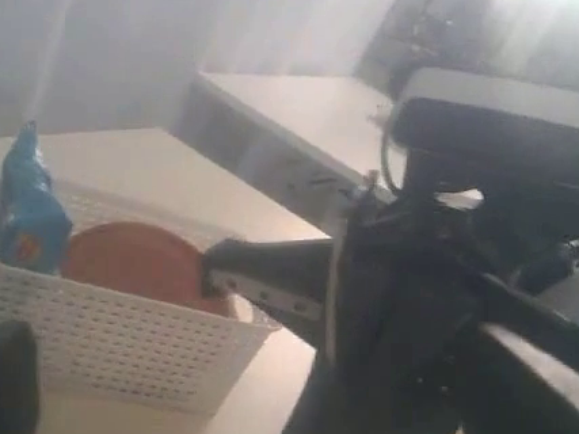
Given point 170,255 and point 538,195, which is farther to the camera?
point 170,255

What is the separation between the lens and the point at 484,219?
10.46 inches

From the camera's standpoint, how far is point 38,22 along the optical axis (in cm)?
89.5

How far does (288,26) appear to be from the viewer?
1512 mm

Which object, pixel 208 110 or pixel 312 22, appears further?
pixel 312 22

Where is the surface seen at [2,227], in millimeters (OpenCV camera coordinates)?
(-178, 6, 407)

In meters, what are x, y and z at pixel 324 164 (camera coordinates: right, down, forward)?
(0.067, -0.100, 1.277)

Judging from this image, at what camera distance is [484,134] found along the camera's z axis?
0.800 ft

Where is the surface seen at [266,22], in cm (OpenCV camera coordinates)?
(-5.0, -41.7, 142.2)

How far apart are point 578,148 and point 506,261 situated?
0.05m

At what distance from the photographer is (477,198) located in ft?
0.87

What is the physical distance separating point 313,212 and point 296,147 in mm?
155

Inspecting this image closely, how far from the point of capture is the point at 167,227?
57.1 cm

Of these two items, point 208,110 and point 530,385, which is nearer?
point 530,385

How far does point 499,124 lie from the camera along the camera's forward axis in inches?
9.52

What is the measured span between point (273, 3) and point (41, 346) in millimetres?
1374

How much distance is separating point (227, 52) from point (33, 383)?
1.30 meters

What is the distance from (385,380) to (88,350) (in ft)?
0.95

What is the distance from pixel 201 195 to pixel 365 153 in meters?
0.57

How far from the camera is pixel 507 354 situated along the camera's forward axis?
100 millimetres

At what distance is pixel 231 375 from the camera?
1.667ft

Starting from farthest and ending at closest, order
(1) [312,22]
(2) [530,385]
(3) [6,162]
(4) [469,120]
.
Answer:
(1) [312,22] > (3) [6,162] > (4) [469,120] > (2) [530,385]

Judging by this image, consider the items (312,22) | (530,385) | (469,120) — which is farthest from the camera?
(312,22)
